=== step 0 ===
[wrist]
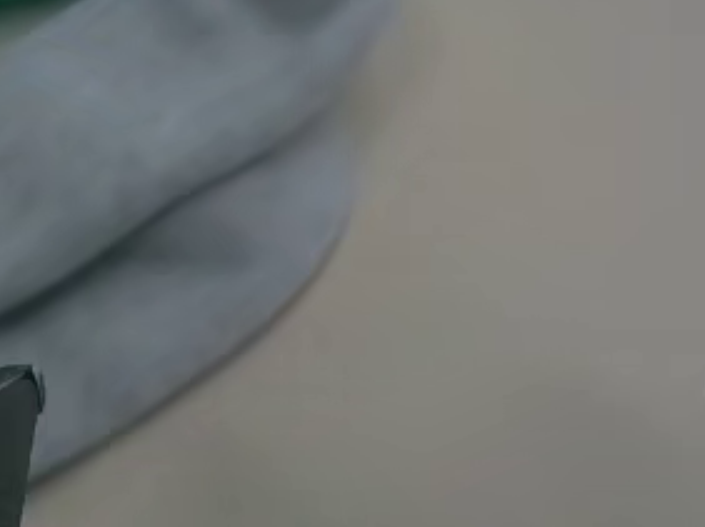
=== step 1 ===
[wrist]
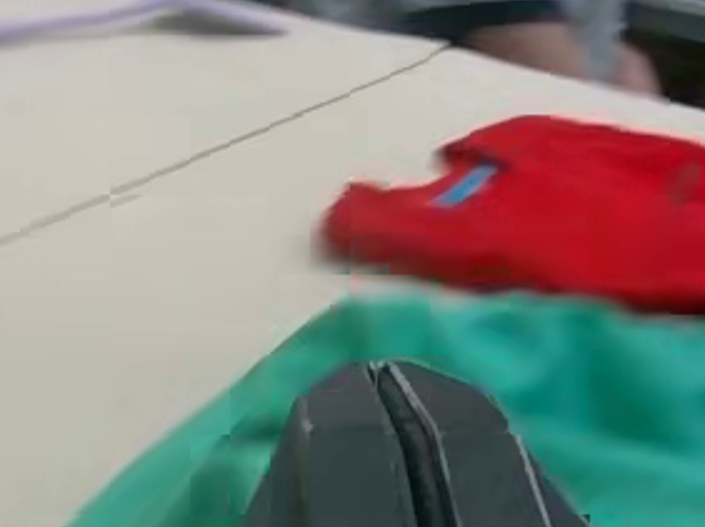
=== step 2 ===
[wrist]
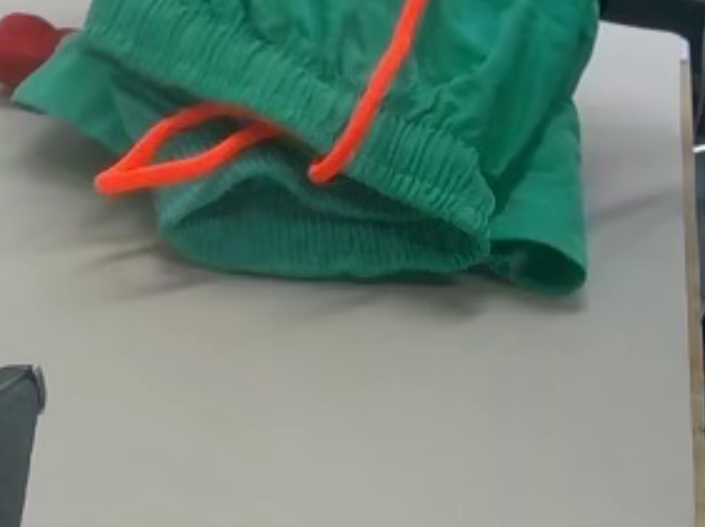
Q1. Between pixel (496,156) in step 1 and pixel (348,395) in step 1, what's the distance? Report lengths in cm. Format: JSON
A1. {"estimate_cm": 45.5}

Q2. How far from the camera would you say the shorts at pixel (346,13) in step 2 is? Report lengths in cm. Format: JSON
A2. {"estimate_cm": 30.8}

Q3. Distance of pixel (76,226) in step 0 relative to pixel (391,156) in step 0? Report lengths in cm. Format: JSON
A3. {"estimate_cm": 5.7}

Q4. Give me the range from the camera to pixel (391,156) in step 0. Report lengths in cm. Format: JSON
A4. {"estimate_cm": 17.9}

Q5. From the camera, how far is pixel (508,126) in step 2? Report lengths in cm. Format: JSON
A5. {"estimate_cm": 31.4}

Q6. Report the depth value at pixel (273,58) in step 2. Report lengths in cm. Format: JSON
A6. {"estimate_cm": 29.4}

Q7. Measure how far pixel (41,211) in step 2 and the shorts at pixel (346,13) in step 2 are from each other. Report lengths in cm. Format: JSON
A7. {"estimate_cm": 11.3}

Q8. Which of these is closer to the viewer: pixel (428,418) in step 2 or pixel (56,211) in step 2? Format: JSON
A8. {"estimate": "pixel (428,418) in step 2"}

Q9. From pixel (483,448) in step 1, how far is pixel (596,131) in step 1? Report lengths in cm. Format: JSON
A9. {"estimate_cm": 54.1}

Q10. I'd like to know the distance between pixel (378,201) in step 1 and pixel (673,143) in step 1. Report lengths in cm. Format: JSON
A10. {"estimate_cm": 21.0}

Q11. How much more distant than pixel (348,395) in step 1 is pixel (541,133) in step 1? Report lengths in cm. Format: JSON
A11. {"estimate_cm": 49.5}

